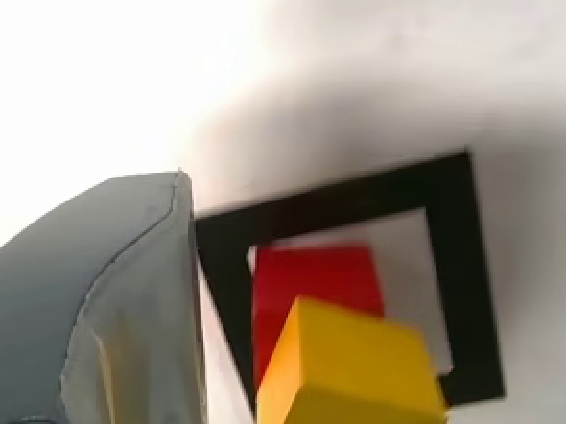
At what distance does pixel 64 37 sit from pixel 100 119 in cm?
2.9

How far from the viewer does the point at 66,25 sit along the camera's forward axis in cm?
22.8

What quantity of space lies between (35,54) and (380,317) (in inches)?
5.34

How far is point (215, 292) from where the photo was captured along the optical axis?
273mm

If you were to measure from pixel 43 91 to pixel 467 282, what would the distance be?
6.29 inches

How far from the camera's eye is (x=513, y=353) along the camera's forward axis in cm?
28.7

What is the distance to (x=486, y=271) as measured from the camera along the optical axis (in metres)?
0.271

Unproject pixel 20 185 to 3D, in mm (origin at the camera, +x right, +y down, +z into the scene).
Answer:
(-91, -9, 251)

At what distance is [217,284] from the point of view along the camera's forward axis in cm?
27.2

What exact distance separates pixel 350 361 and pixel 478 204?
0.267 feet

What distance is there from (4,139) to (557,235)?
0.621 feet

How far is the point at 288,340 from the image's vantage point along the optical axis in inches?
8.66

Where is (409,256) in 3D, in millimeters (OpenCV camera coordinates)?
(43, 16, 268)

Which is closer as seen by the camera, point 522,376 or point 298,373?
point 298,373

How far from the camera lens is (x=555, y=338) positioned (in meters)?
0.285

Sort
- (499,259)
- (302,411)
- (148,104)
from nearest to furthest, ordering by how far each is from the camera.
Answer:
(302,411) → (148,104) → (499,259)

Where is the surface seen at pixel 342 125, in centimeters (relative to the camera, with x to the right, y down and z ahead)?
(1.8, -2.7, 24.6)

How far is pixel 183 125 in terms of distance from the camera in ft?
0.801

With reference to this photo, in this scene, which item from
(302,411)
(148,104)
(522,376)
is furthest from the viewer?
(522,376)

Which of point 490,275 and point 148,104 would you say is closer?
point 148,104

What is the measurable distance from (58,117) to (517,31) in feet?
0.473

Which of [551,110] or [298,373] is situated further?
[551,110]

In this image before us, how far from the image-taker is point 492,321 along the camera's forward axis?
11.04 inches
